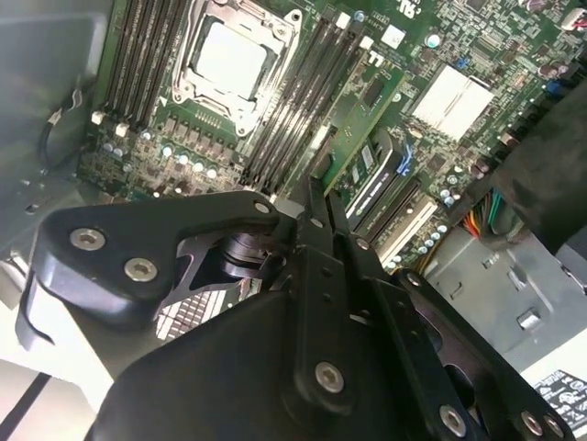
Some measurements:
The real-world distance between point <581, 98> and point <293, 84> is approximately 19.2 cm.
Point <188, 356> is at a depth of 6.5 cm.
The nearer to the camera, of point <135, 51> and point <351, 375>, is point <351, 375>.
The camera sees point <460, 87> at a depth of 25.9 cm.
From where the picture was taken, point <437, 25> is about 24.9 cm away.
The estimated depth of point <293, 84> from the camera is 27.5 cm.
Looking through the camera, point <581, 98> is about 23.1 cm away.
